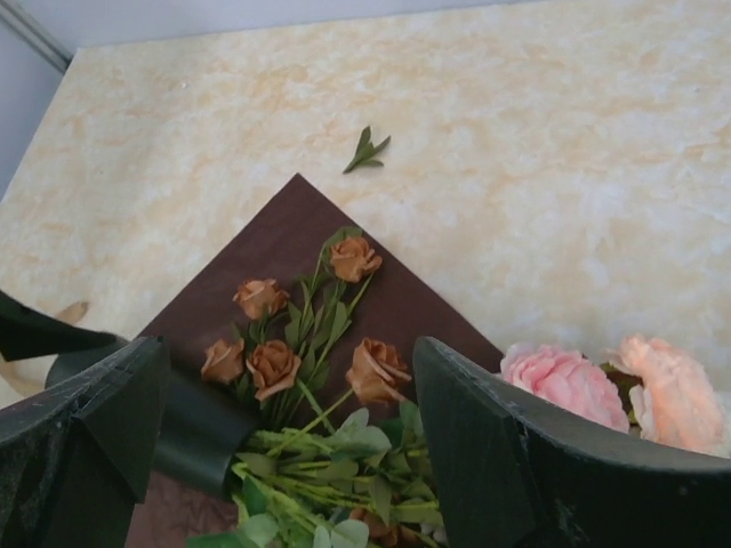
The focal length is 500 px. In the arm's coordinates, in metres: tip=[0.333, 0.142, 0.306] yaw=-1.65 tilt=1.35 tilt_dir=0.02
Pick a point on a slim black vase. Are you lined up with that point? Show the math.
Slim black vase: at (208, 427)
Where the gripper would land if lowered vertically: (410, 433)
Gap right in the image ≈ -0.167 m
Gap up in the image ≈ 0.020 m
Image right, in the arm's axes = (cos(yaw), sin(yaw)) = (cos(-1.65), sin(-1.65)) = (-0.079, -0.997)
Image up, in the arm's axes = (-sin(yaw), cos(yaw)) = (0.997, -0.079)
Move = gap right × image right + gap up × image up = -0.167 × (-0.079, -0.997) + 0.020 × (0.997, -0.079) = (0.033, 0.165) m
New position = tip + move = (0.333, 0.142) + (0.033, 0.165) = (0.366, 0.307) m
Distance to move = √(0.033² + 0.165²) = 0.168 m
Lined up (within 0.02 m)? 0.168 ≥ 0.02, so no
